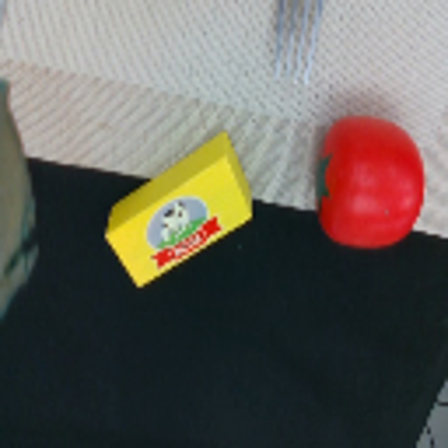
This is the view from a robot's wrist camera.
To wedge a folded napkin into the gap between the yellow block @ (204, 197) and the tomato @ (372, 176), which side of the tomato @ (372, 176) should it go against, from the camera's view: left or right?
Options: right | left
left
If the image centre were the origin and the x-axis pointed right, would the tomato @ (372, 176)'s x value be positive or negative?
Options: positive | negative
positive
